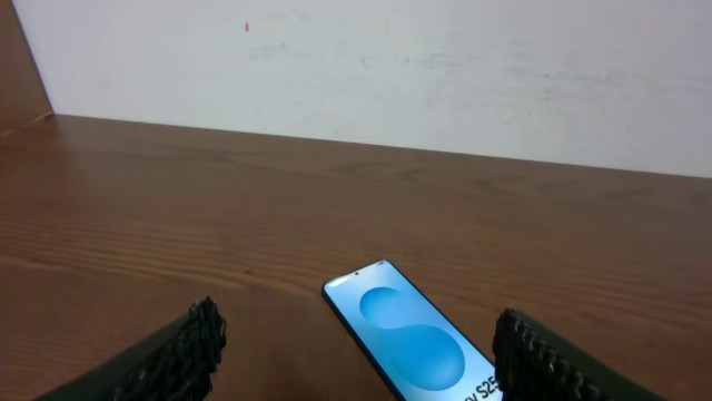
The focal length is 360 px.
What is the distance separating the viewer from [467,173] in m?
0.551

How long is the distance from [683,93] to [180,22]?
30.29 inches

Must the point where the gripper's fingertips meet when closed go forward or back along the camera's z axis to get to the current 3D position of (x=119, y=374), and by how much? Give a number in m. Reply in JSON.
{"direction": "back", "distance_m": 0.034}

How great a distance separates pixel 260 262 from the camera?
1.146 feet

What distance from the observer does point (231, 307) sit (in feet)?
0.983

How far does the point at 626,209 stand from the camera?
1.625 feet

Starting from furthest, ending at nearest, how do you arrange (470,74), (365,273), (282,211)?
(470,74) → (282,211) → (365,273)

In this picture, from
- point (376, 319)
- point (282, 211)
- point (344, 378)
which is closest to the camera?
point (344, 378)

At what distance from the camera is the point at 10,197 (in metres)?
0.404

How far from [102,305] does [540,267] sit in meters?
0.406

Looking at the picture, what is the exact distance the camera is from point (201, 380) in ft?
0.297

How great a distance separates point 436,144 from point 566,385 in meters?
0.564

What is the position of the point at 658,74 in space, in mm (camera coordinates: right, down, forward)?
(448, -190, 535)

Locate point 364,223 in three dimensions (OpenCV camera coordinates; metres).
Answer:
(0.006, 0.026, 0.418)

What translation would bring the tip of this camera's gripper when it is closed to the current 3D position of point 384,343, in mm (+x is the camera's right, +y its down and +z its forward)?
(20, 75, 179)

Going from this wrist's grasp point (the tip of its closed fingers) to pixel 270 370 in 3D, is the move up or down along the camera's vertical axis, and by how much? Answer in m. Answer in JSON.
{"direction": "down", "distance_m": 0.087}

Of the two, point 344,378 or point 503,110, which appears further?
point 503,110

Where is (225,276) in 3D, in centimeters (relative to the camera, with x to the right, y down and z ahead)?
(-12.2, 6.9, 33.0)

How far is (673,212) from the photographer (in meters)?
0.504

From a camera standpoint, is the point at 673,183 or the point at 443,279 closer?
the point at 443,279

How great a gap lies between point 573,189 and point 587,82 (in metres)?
0.166

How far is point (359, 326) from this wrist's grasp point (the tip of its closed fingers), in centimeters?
20.1

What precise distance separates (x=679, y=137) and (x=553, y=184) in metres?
0.246

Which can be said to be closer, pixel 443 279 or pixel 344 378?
pixel 344 378

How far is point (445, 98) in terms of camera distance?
56.8 centimetres

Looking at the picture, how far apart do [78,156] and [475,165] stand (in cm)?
58.2

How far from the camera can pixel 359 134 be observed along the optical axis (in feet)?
1.988
